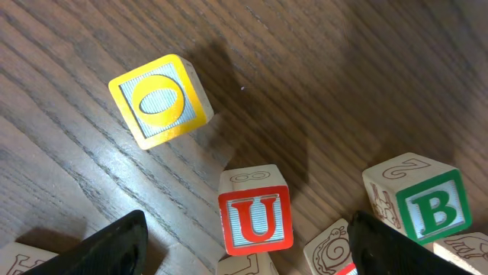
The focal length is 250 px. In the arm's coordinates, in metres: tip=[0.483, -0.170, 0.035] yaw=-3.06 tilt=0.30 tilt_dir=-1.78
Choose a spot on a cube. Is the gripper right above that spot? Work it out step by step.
Cube: pixel (158, 92)
Going straight down, the gripper lands at: (241, 215)
Offset right in the picture ≈ -0.032 m
Offset up in the picture ≈ 0.050 m
Picture right, in the arm's axes = (cos(yaw), sin(yaw)) = (cos(-3.06), sin(-3.06)) = (-0.997, -0.082)
Picture up, in the arm's axes = (-sin(yaw), cos(yaw)) = (0.082, -0.997)
Move = offset right * picture right + offset up * picture up = -0.032 * (-0.997, -0.082) + 0.050 * (0.082, -0.997) = (0.036, -0.047) m
Goal = tip + move = (0.483, -0.170) + (0.036, -0.047) = (0.519, -0.217) m
Distance to move = sqrt(0.036^2 + (-0.047)^2) = 0.059 m
Lined up (within 0.02 m)? 0.059 >= 0.02, so no
